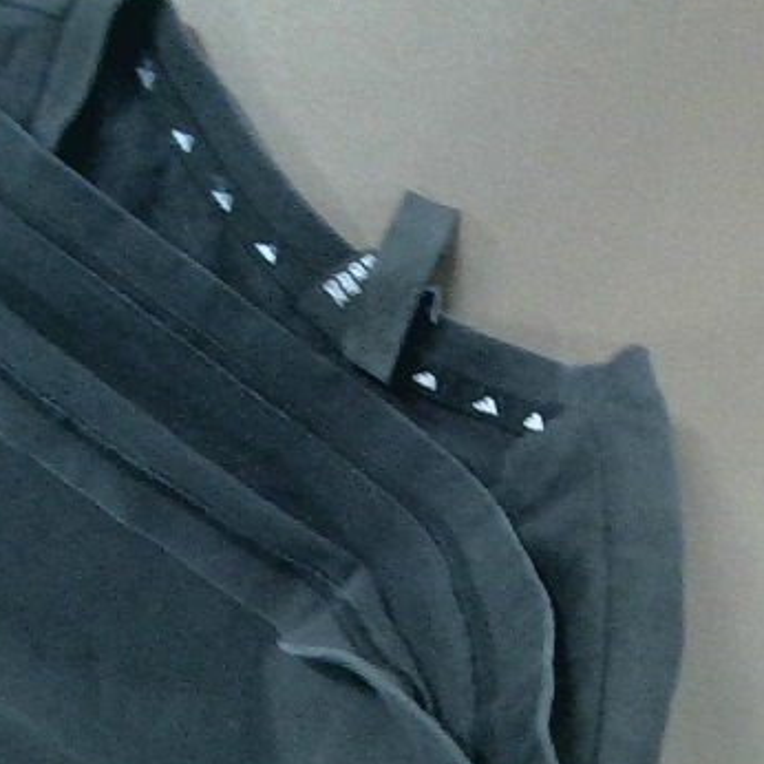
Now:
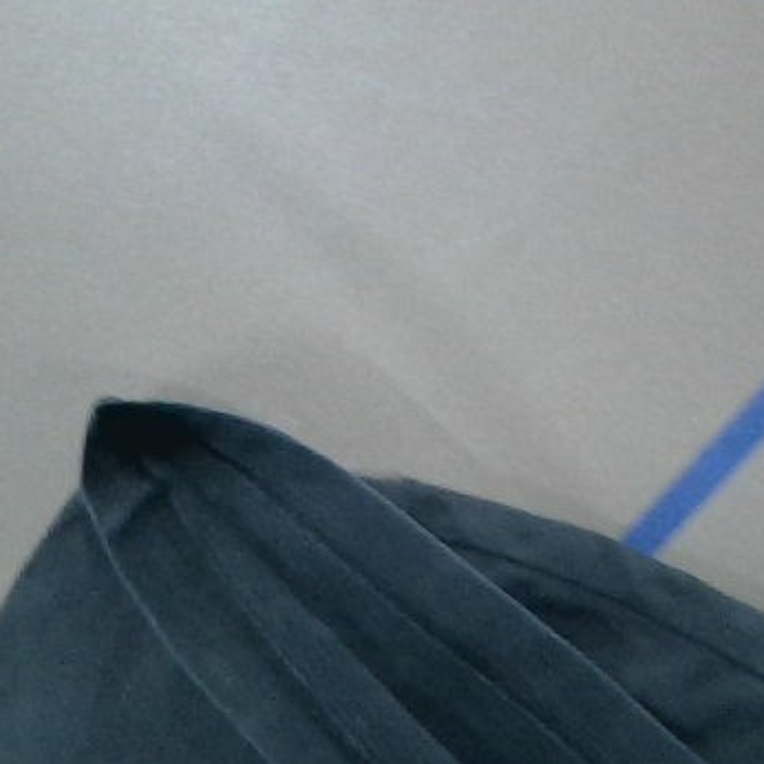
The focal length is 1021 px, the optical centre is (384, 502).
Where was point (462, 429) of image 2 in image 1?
out of view
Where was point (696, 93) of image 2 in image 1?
out of view
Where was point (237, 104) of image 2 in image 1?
out of view
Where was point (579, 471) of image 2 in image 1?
out of view
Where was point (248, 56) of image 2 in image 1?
out of view
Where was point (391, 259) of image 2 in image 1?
out of view
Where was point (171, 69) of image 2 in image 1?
out of view
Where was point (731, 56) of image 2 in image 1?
out of view
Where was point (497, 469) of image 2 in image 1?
out of view
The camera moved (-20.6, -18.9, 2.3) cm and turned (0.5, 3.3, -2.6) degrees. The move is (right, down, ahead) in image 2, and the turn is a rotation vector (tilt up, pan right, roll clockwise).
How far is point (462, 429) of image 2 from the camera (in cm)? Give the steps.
In image 1: out of view, so can't triangulate
Depth ≈ 26.9 cm
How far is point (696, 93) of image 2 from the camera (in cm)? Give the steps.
In image 1: out of view, so can't triangulate
Depth ≈ 25.9 cm
